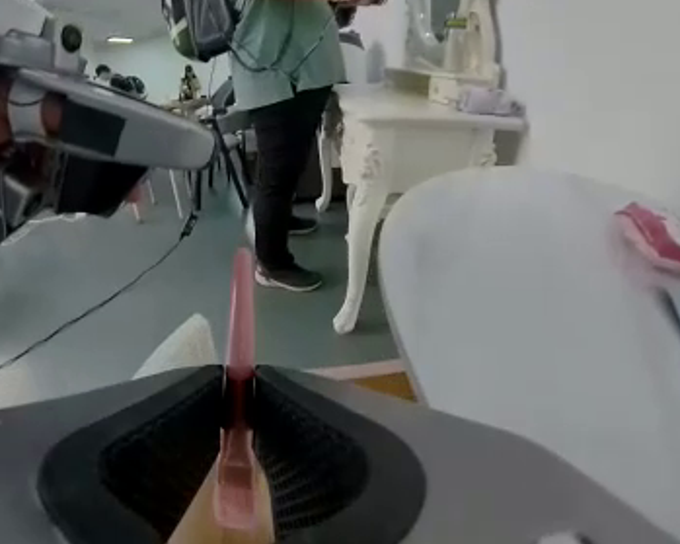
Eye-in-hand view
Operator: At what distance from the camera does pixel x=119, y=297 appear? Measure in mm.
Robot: 1163 mm
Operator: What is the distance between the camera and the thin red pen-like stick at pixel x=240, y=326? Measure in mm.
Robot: 114 mm
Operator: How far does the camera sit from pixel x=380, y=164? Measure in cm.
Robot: 74.9 cm
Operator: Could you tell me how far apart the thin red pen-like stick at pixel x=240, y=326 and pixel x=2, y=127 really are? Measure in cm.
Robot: 16.4 cm
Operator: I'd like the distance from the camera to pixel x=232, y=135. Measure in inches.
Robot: 71.8 in
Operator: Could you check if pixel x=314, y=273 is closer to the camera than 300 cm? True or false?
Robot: true
